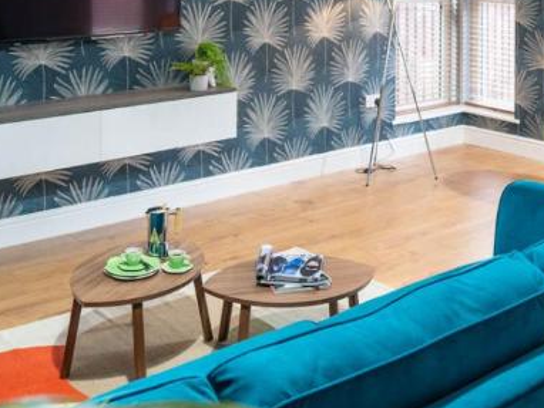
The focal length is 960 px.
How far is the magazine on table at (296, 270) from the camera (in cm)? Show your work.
Endpoints: (254, 271), (329, 276)
Actual span: about 28.4 cm
Span in pixels = sqrt((329 - 254)^2 + (276 - 271)^2) = 75 px
Depth = focal length * actual span / span in pixels = 960 * 28.4 / 75 = 363.5 cm
